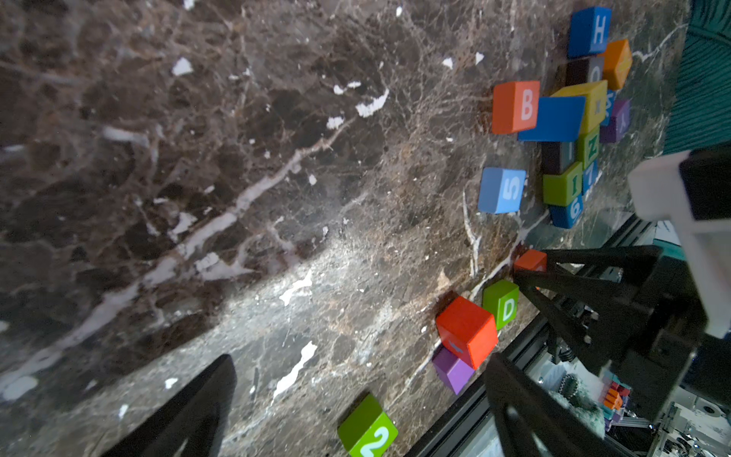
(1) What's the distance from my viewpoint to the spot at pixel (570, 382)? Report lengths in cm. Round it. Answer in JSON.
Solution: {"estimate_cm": 37}
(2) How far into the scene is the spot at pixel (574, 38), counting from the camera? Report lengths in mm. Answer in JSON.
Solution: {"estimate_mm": 210}
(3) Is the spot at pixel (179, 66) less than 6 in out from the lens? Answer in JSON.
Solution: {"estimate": true}
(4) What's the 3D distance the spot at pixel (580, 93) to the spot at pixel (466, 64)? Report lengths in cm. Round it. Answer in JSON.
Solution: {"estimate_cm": 11}
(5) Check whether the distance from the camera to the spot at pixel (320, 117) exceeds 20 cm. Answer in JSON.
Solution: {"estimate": false}
